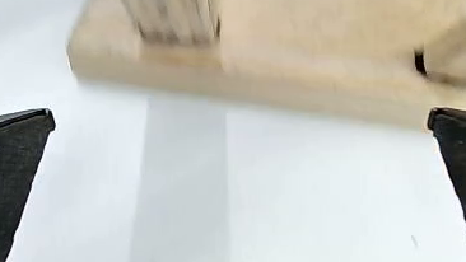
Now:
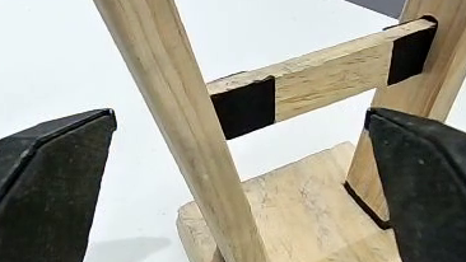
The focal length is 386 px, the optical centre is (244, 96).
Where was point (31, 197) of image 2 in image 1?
on the gripper
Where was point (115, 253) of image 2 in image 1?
out of view
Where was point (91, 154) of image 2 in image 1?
on the gripper
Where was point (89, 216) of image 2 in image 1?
on the gripper
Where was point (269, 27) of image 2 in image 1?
out of view
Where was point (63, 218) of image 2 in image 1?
on the gripper
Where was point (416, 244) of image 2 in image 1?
on the gripper
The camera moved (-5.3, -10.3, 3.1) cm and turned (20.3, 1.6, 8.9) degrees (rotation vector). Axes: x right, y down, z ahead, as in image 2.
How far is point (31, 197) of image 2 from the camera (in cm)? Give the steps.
In image 1: it moves with the camera, so can't triangulate
Depth ~ 6.6 cm
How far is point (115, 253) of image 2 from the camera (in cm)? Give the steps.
In image 1: out of view, so can't triangulate
Depth ~ 24.8 cm
